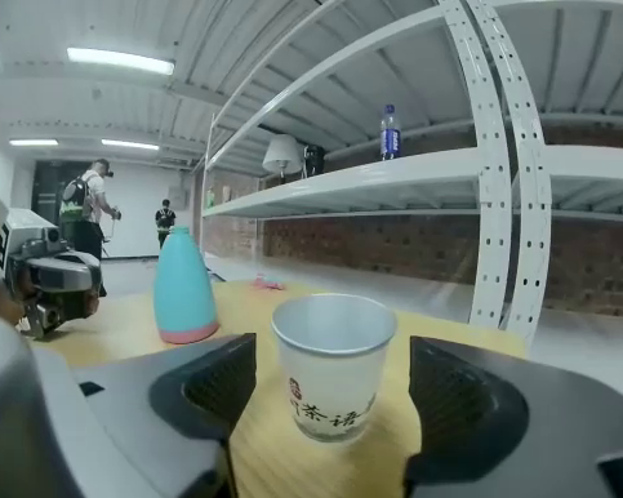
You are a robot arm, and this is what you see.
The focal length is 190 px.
<question>distance camera the spot at (421, 160)
1) 24.6 inches
2) 49.1 inches
3) 6.2 inches
4) 12.3 inches</question>
<answer>4</answer>
<question>distance camera the spot at (427, 283)
1) 19.7 inches
2) 12.3 inches
3) 31.5 inches
4) 50.4 inches</question>
<answer>3</answer>
<question>distance camera the spot at (395, 106)
1) 16.0 inches
2) 27.1 inches</question>
<answer>2</answer>
<question>distance camera the spot at (444, 222)
1) 16.4 inches
2) 32.1 inches</question>
<answer>2</answer>
<question>distance camera the spot at (437, 159)
1) 11.4 inches
2) 24.9 inches
3) 54.5 inches</question>
<answer>1</answer>
<question>distance camera the spot at (250, 76)
1) 77.4 inches
2) 37.5 inches</question>
<answer>2</answer>
<question>Distance of the spot at (250, 121) from the lens?
1) 34.3 inches
2) 50.7 inches</question>
<answer>1</answer>
<question>What's the as-the-crow-flies distance from the spot at (421, 160) to the spot at (444, 222)?
1) 26.3 inches
2) 56.5 inches</question>
<answer>1</answer>
